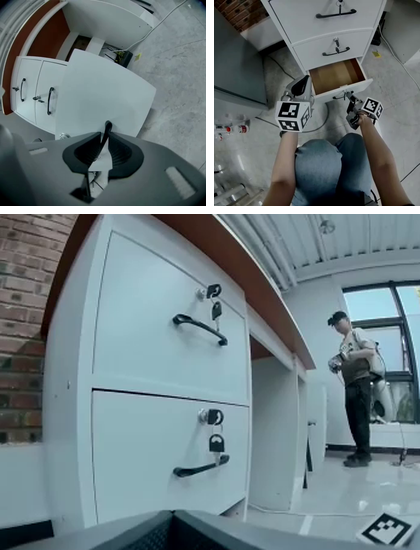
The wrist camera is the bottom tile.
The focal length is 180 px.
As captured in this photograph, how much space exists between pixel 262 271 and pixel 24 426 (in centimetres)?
76.3

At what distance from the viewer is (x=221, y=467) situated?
275 mm

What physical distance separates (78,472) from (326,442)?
2998 mm

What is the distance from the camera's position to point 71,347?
0.147 m

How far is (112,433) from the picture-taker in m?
0.140

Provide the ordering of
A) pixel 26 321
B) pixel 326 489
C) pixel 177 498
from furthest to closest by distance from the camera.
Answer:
pixel 326 489
pixel 26 321
pixel 177 498

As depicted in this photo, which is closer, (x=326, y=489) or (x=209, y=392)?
(x=209, y=392)

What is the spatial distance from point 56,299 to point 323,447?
6.264 ft

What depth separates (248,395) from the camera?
14.77 inches

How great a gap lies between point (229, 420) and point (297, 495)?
2.942 feet

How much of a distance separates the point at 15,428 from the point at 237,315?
0.693 m

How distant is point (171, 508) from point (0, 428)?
23.10 inches

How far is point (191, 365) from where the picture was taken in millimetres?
244

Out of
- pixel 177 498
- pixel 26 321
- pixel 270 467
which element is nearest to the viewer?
pixel 177 498

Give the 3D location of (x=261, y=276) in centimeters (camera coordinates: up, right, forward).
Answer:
(22.4, 11.2, 37.8)

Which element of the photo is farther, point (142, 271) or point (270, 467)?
point (270, 467)

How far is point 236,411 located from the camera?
328mm

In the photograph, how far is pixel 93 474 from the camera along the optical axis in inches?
4.66

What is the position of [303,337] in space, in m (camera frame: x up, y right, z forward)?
(0.171, 0.349, 0.683)

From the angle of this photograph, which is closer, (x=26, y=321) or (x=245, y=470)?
(x=245, y=470)

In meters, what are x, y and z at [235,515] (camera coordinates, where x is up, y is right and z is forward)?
(-0.282, 0.068, 0.333)

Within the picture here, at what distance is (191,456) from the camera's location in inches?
8.61

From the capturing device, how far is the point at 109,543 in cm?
4.9
